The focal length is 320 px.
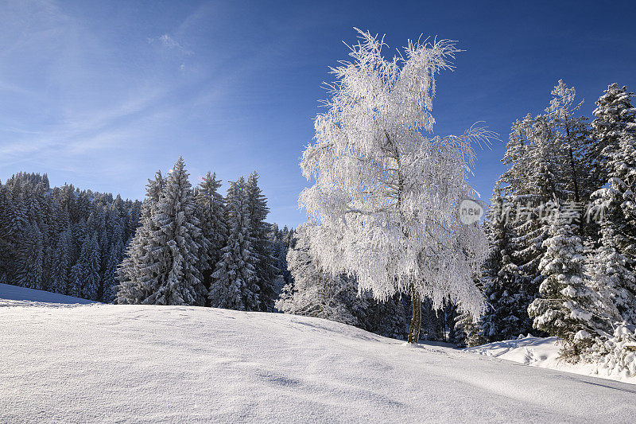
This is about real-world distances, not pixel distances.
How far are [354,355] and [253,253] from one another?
21.1m

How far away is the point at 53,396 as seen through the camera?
2.43 metres

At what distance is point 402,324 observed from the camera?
32.7 m

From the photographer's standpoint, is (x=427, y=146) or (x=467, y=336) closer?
(x=427, y=146)

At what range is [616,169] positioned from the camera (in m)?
15.7

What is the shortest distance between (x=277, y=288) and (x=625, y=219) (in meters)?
26.1

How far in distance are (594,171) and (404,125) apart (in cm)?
1746

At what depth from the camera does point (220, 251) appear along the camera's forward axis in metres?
25.4

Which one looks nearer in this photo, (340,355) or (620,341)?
(340,355)

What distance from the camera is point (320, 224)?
9.87 metres

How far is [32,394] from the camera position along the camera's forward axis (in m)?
2.42

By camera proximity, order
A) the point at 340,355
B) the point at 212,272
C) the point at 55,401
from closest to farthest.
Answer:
the point at 55,401, the point at 340,355, the point at 212,272

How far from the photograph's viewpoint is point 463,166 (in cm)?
880

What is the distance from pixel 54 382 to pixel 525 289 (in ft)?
82.7

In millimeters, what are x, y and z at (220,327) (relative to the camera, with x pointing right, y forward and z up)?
(-1808, 5855, -2141)

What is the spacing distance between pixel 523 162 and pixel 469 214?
19619 mm

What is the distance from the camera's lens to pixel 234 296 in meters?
23.1

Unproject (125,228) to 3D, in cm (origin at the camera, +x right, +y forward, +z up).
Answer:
(-3796, 6209, -329)

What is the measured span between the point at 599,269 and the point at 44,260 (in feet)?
206

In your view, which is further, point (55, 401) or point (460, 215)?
point (460, 215)

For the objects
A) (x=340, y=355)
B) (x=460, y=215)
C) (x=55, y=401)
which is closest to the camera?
(x=55, y=401)

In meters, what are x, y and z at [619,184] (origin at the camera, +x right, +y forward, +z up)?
(14.42, 15.07, 1.33)

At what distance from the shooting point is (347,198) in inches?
358
